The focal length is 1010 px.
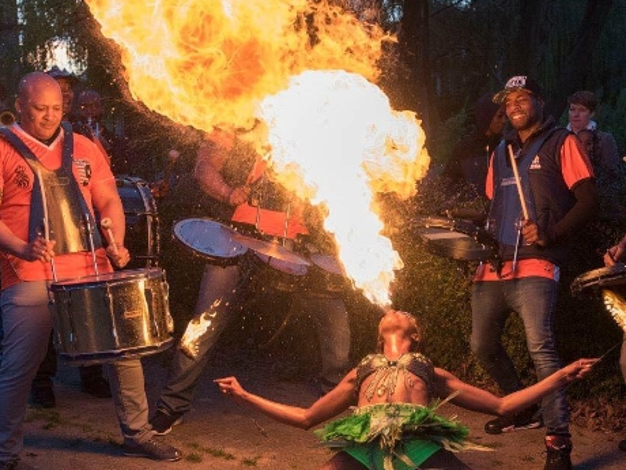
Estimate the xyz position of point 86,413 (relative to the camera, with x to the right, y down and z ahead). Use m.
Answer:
(-1.64, 1.29, 7.26)

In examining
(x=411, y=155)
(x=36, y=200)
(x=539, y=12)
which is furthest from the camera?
(x=539, y=12)

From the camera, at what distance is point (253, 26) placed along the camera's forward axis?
278 inches

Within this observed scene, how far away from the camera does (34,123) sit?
575cm

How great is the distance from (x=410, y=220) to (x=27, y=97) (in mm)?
3111

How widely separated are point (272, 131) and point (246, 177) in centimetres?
47

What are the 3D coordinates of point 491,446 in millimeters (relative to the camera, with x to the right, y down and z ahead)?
(1120, 1321, 6315)

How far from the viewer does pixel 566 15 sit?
78.6 ft

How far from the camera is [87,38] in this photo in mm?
14627

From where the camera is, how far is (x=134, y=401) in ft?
20.0

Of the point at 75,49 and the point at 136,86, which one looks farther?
the point at 75,49

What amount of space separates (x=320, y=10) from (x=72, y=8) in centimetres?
848

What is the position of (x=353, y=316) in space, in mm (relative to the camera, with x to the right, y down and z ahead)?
(326, 665, 8202)

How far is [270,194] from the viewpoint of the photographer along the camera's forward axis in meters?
6.77

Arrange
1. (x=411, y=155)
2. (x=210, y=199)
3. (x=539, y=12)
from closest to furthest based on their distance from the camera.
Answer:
(x=411, y=155), (x=210, y=199), (x=539, y=12)

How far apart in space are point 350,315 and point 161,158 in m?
4.82

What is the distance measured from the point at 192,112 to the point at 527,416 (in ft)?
10.0

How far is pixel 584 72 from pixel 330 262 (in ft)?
29.5

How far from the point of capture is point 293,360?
345 inches

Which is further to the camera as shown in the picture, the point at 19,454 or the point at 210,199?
the point at 210,199

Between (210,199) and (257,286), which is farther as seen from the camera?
(210,199)

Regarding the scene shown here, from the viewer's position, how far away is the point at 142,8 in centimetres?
698

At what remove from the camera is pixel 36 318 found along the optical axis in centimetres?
563
